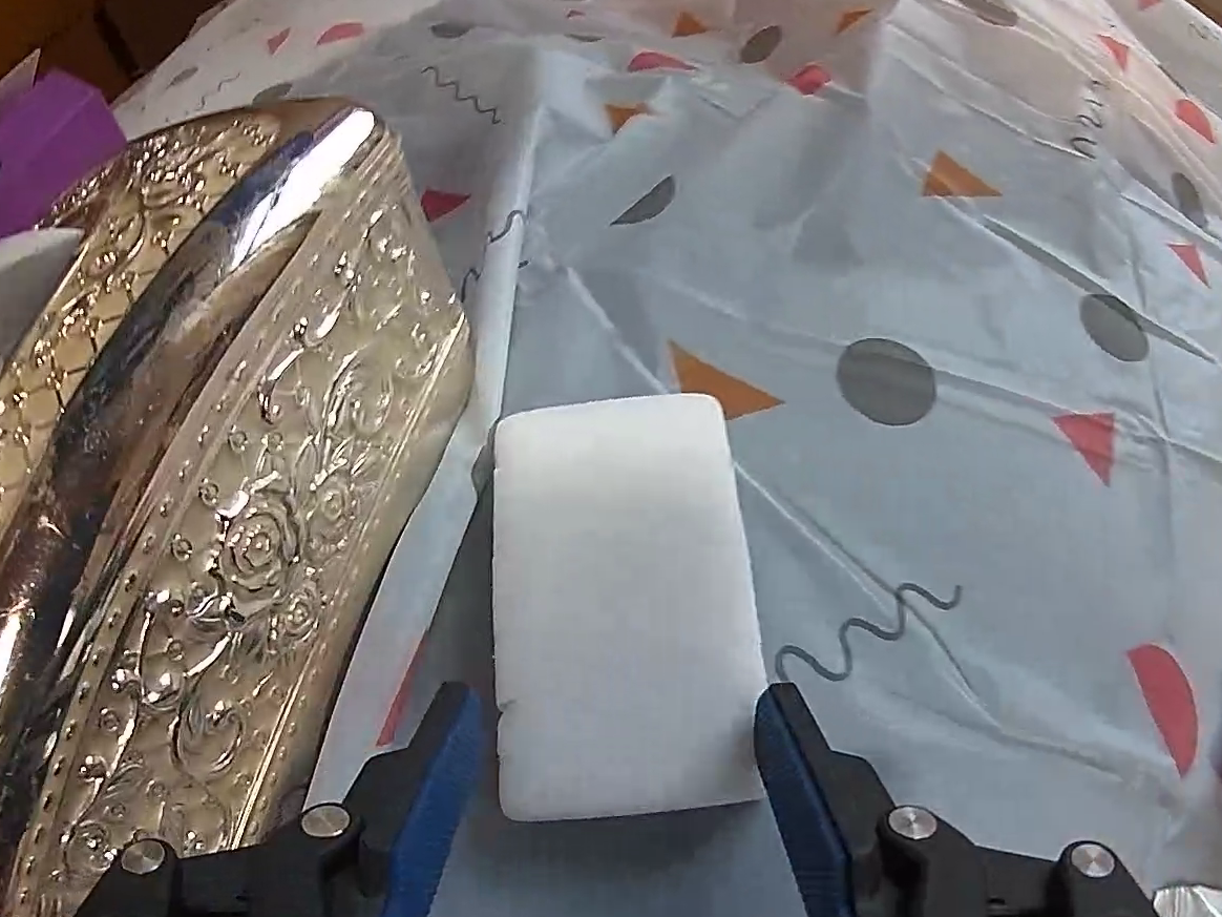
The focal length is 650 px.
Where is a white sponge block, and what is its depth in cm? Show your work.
Location: (619, 599)
Edge pixels: (493, 612), (755, 601)
Size in pixels = sqrt((755 - 493)**2 + (612 - 601)**2) = 262 px
Actual size ~ 5.5 cm
Distance = focal length * actual size / size in pixels = 650 * 5.5 / 262 = 13.6 cm
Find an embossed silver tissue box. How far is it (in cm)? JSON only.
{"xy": [147, 525], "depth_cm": 7.9}
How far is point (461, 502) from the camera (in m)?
0.155
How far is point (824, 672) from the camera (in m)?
0.143
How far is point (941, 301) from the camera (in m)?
0.184
